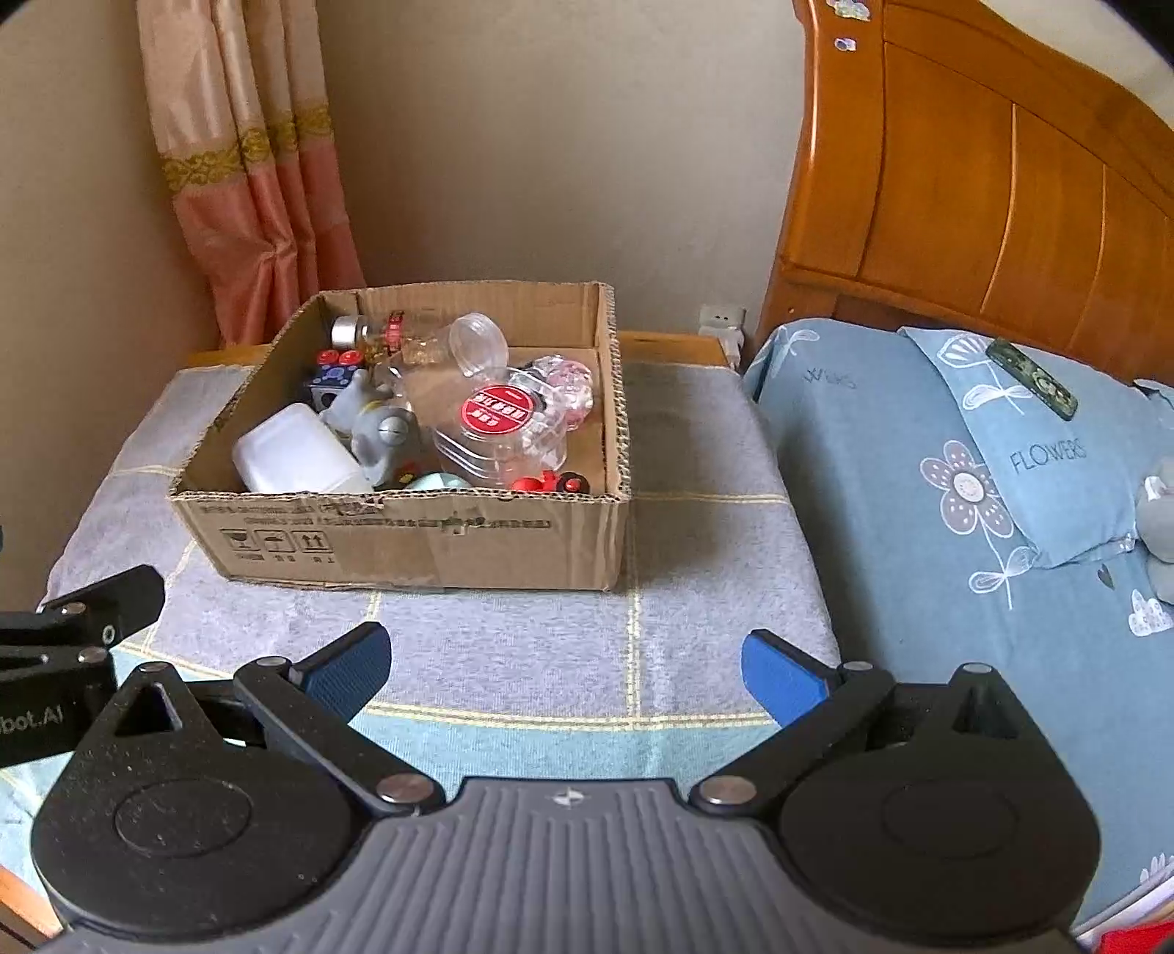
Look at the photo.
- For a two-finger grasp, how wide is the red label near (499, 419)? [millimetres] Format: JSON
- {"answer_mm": 46}
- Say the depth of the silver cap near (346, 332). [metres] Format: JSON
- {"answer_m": 0.399}
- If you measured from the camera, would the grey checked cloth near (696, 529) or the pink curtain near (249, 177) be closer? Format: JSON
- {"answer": "grey checked cloth"}
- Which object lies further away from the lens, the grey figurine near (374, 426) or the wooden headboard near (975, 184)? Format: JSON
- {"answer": "wooden headboard"}
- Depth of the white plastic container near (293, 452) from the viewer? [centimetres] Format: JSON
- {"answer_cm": 29.6}
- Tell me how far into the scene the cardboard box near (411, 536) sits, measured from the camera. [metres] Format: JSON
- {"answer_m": 0.263}
